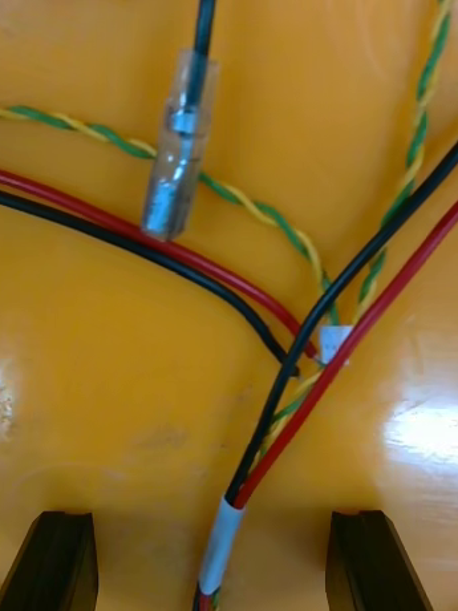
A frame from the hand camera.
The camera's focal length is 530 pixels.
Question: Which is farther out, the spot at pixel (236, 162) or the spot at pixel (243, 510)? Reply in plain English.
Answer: The spot at pixel (243, 510), it's more distant.

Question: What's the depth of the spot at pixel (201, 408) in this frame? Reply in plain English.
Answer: The camera is 9 cm from the spot at pixel (201, 408).

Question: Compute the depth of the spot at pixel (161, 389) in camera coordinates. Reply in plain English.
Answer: Approximately 9 cm.

